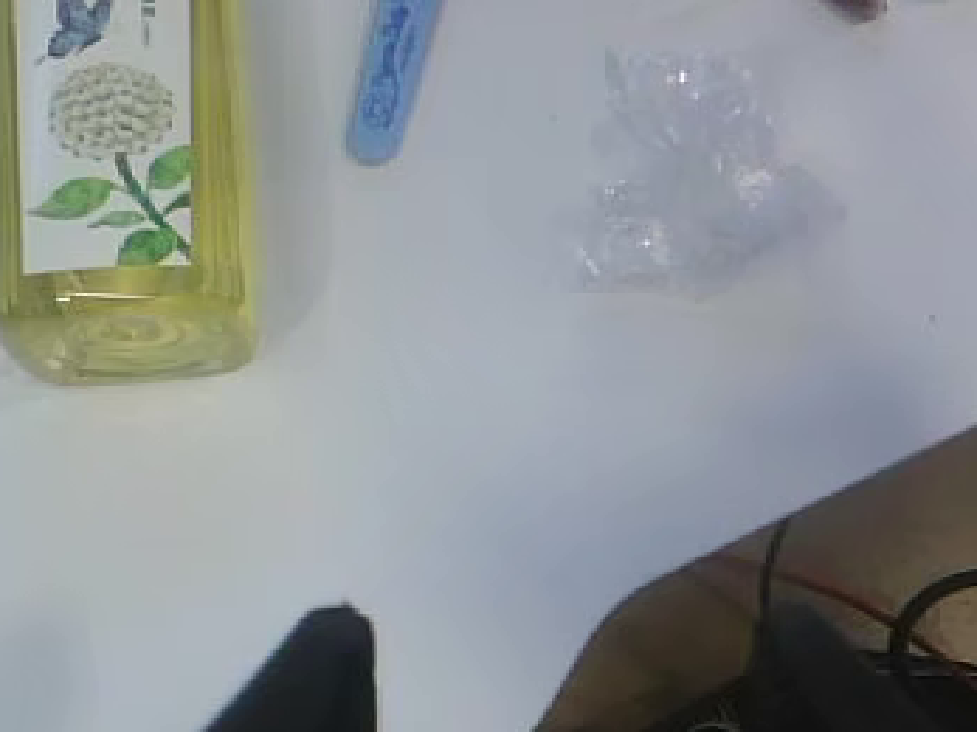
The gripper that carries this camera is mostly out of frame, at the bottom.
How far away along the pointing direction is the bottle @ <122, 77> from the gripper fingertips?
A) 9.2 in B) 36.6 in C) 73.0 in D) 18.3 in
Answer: A) 9.2 in
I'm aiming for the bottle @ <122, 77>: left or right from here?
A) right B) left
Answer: B) left
